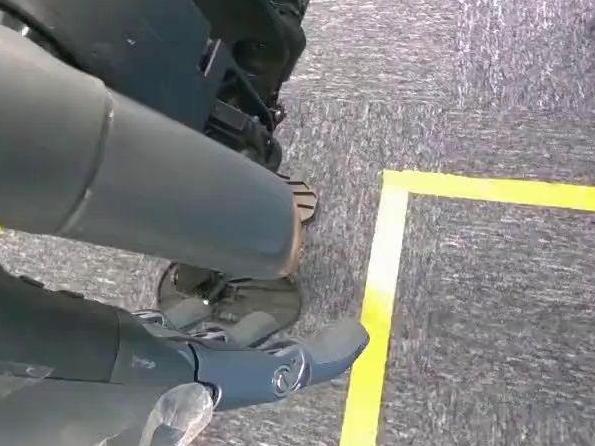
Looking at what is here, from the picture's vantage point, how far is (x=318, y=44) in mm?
931

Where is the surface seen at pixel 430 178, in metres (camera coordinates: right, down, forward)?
(0.233, -0.079, 0.795)

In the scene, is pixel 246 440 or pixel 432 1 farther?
pixel 432 1

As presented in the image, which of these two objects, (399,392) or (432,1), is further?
(432,1)

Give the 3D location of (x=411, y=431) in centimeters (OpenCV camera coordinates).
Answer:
(16.3, 30.2, 64.5)

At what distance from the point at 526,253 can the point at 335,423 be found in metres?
0.407

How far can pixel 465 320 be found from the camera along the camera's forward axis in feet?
2.298

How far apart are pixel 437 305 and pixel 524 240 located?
182 mm

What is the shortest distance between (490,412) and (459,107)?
528 mm

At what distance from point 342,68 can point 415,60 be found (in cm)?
14.5

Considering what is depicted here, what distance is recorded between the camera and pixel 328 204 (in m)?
0.785

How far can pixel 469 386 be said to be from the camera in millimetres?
665

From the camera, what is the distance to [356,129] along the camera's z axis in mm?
843

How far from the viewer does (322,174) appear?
0.810m

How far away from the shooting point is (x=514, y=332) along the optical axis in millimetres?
690

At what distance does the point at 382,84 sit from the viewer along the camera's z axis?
2.882ft

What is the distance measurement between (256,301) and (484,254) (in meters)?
0.379

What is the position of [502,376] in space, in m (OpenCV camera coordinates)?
(0.297, 0.225, 0.667)

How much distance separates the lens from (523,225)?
0.753m

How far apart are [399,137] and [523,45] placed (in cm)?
32.1
